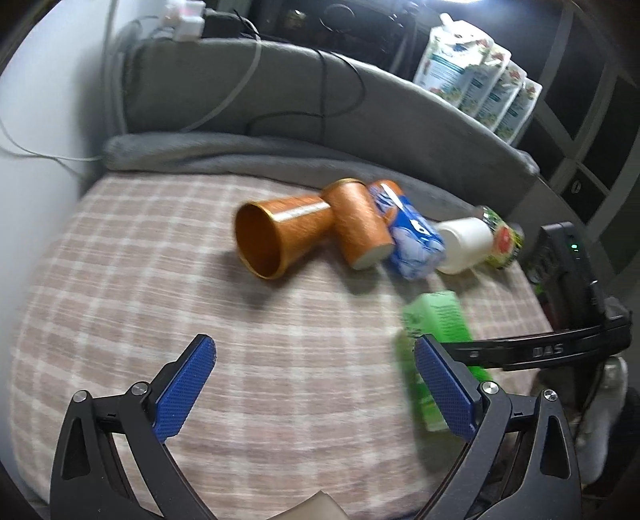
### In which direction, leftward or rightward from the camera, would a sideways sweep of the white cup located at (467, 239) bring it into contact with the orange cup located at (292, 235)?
leftward

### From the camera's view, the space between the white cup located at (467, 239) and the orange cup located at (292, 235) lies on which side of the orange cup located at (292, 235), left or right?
right

